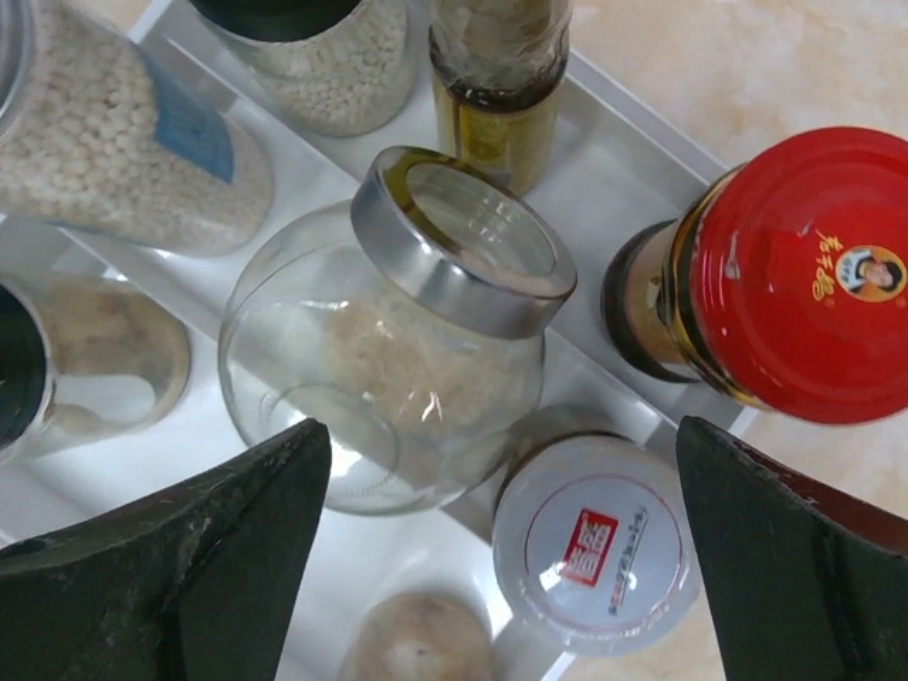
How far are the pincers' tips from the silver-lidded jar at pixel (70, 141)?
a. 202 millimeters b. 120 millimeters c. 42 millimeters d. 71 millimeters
b
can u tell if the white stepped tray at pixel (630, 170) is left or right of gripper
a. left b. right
b
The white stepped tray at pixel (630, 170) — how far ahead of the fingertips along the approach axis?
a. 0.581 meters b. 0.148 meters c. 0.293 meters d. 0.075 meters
b
